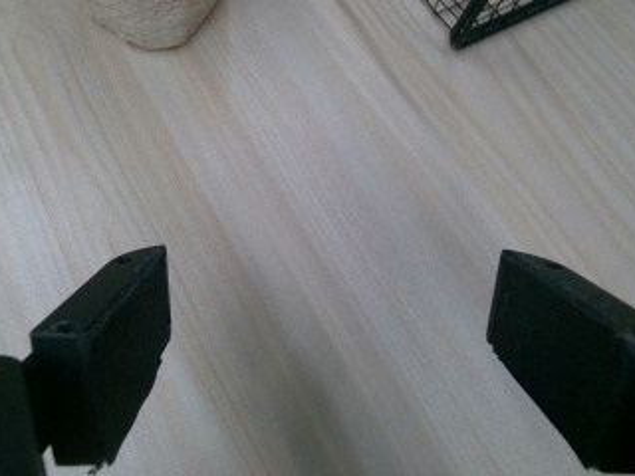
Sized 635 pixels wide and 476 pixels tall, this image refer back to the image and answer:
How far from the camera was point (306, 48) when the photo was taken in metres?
0.191

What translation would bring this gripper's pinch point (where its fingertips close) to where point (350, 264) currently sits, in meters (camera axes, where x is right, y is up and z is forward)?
(0.012, -0.002, 0.056)

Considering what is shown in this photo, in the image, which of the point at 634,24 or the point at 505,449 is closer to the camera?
the point at 505,449

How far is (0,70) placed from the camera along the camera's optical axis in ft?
0.545

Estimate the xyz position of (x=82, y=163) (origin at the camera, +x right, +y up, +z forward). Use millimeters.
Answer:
(-92, 29, 162)

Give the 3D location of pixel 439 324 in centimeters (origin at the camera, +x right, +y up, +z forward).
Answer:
(4.7, -3.3, 16.9)

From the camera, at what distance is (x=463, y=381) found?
165 millimetres

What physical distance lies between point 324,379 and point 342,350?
0.013 meters

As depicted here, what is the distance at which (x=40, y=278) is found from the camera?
0.149 m

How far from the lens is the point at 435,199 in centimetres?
18.2

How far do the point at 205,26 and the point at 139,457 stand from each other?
174mm

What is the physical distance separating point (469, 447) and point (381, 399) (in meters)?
0.036

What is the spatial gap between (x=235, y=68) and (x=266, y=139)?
36 millimetres

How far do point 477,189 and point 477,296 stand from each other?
0.149 feet

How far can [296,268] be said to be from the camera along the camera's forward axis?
0.165 metres

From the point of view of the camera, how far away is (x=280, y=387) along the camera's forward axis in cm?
15.4

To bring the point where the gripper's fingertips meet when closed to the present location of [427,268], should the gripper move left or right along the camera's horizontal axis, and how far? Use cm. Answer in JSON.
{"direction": "right", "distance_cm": 4.3}

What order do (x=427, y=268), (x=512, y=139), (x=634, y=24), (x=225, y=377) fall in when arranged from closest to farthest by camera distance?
(x=225, y=377), (x=427, y=268), (x=512, y=139), (x=634, y=24)

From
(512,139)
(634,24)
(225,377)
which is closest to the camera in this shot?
(225,377)

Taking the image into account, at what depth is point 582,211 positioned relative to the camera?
0.192m

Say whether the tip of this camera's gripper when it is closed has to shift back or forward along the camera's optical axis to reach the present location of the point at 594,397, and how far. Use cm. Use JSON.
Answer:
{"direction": "back", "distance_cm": 4.0}

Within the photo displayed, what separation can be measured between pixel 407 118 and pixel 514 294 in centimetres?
11.6

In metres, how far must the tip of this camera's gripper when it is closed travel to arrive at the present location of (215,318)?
0.061

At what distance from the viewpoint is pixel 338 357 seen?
15.9 centimetres

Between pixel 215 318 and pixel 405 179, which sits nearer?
pixel 215 318

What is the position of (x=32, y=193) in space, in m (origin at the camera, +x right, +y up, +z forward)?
(-0.109, 0.017, 0.156)
